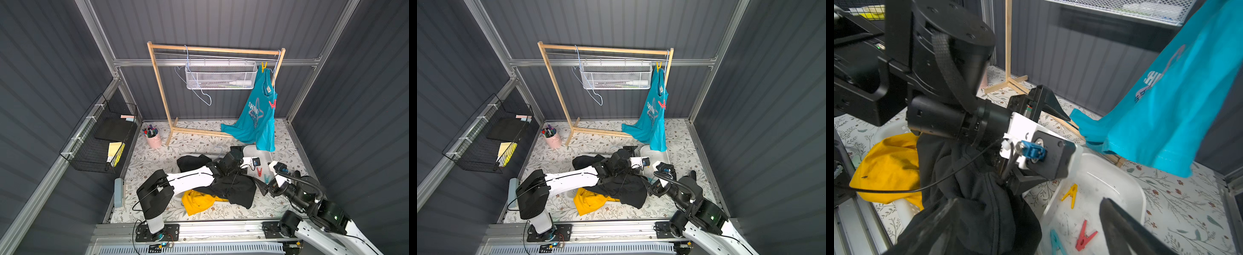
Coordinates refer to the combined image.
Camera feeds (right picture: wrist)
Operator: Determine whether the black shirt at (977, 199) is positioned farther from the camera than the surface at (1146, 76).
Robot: No
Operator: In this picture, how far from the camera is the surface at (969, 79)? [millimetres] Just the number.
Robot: 126
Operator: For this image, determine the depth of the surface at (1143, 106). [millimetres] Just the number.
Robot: 166
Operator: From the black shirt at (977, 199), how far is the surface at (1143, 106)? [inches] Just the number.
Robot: 9.4
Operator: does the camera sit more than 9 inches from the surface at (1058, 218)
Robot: Yes
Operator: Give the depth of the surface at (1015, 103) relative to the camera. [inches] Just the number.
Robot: 8.2
